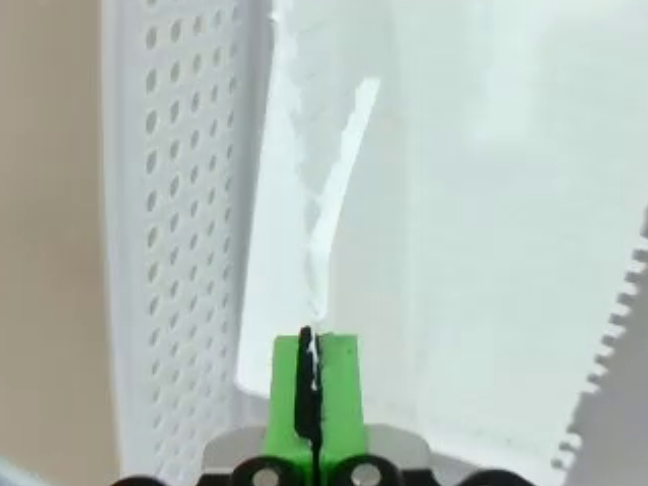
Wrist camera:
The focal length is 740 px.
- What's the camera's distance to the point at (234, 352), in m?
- Looks like 0.298 metres.
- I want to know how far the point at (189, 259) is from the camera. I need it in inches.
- Depth: 9.7 inches.
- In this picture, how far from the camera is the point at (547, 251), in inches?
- Roughly 9.4 inches from the viewpoint.
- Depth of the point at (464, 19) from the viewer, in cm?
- That's 21.7 centimetres.
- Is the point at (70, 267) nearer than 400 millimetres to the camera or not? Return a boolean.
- true
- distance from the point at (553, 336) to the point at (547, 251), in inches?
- The distance is about 1.3 inches.
